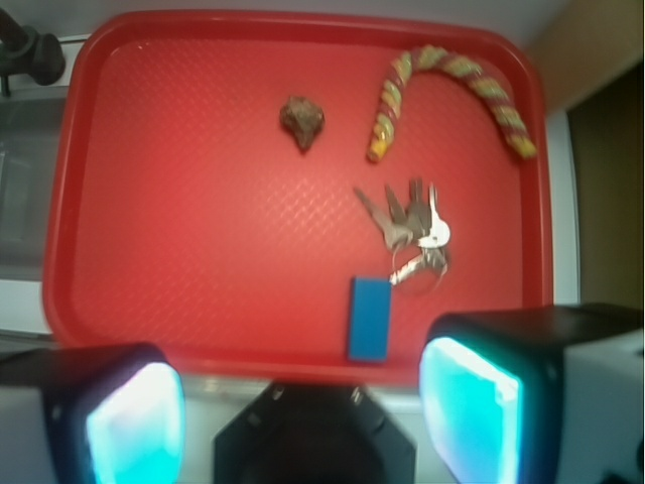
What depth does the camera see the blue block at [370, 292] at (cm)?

It's about 25.5 cm away.

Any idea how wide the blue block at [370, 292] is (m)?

About 0.029 m.

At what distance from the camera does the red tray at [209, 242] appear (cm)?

27.1 cm from the camera.

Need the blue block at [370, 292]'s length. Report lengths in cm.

Maybe 6.1 cm.

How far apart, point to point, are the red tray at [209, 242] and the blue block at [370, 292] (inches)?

About 5.3 in, straight-line.

